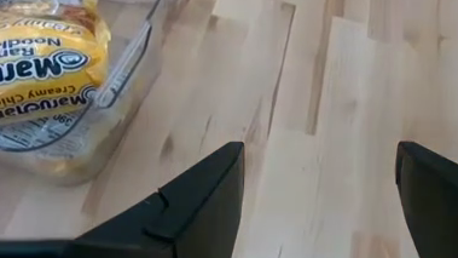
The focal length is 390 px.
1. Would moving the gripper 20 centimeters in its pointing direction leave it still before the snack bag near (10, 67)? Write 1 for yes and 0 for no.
0
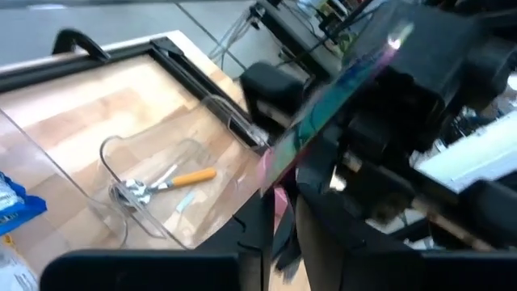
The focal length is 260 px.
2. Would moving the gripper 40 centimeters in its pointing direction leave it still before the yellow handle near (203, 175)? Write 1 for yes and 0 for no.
0
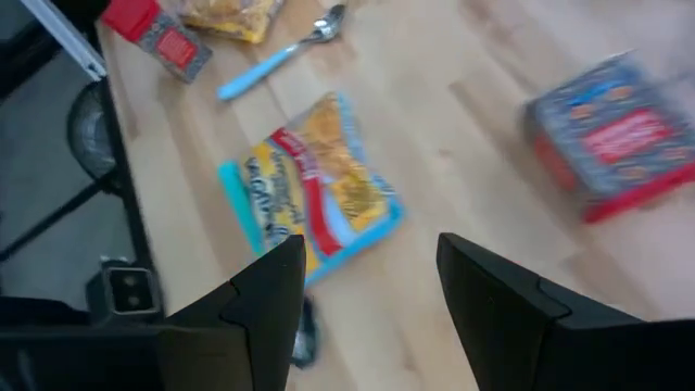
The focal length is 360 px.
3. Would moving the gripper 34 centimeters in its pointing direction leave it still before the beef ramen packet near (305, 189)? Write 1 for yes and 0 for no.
0
